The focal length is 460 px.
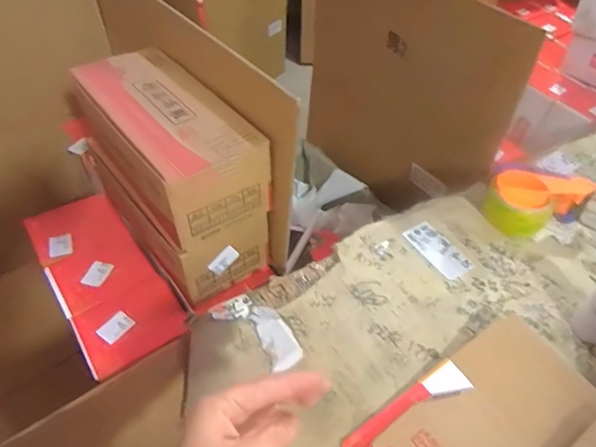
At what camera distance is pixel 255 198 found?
0.574m

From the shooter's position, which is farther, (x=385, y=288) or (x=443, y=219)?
(x=443, y=219)

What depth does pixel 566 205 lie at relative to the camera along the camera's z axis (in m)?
0.701

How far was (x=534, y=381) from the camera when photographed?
0.501 meters

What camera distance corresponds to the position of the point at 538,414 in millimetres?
479

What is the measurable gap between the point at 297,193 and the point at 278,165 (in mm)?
698

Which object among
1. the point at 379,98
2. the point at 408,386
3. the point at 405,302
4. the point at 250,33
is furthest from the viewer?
the point at 250,33

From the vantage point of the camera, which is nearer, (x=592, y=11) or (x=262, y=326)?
(x=262, y=326)

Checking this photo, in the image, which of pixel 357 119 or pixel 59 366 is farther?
pixel 357 119

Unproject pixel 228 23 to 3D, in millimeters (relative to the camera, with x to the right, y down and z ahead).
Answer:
(-276, -803, 1866)

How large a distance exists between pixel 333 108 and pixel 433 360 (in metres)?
0.761

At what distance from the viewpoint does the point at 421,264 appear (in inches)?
24.98

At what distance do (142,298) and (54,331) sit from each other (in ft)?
1.655

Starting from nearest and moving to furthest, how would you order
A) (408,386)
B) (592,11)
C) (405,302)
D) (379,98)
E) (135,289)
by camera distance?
(408,386) → (405,302) → (135,289) → (379,98) → (592,11)

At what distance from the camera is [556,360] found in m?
0.512

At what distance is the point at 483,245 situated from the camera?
0.662 metres

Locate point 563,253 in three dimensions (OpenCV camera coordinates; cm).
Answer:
(39.6, 4.5, 66.4)

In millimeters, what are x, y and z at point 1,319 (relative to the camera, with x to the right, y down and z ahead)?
(-634, 206, 1005)

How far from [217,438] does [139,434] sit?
1.089ft

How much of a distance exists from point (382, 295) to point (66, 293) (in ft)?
1.419

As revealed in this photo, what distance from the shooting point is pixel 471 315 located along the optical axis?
57.4 cm

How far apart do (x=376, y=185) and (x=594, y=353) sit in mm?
637

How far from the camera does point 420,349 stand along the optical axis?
21.22 inches
